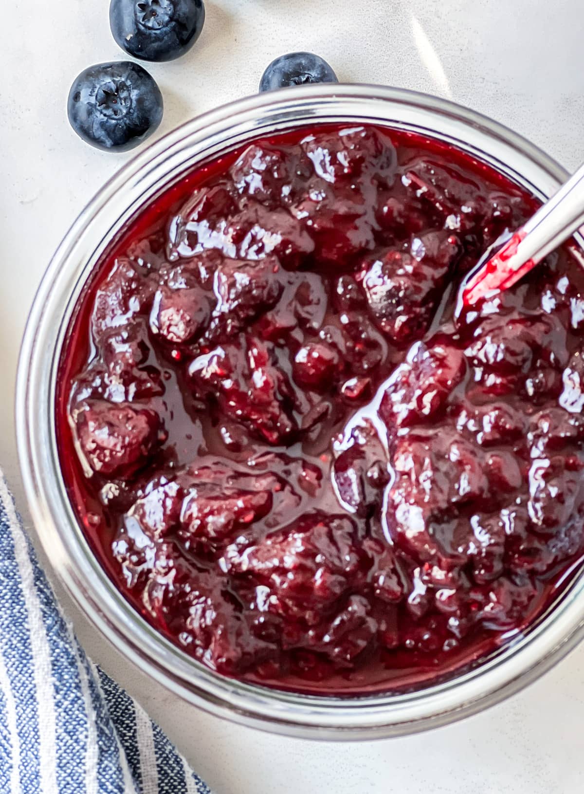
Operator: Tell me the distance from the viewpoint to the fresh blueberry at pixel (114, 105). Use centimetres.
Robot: 22 cm
